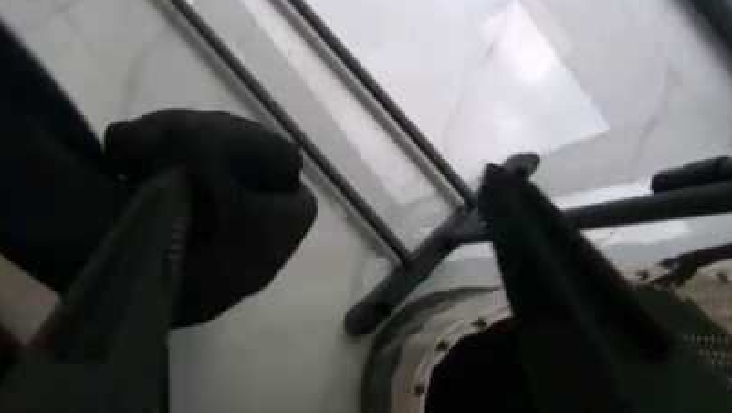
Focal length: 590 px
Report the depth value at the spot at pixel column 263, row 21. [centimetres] 93.2 centimetres or so.
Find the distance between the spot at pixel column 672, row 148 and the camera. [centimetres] Close to 113.2 centimetres.
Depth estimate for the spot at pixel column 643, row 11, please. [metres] I'd estimate 1.147 metres.
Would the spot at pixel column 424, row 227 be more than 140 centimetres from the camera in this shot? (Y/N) N
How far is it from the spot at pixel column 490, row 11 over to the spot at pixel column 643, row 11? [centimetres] The distance is about 31.1 centimetres.
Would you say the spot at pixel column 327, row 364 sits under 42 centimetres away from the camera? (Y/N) N
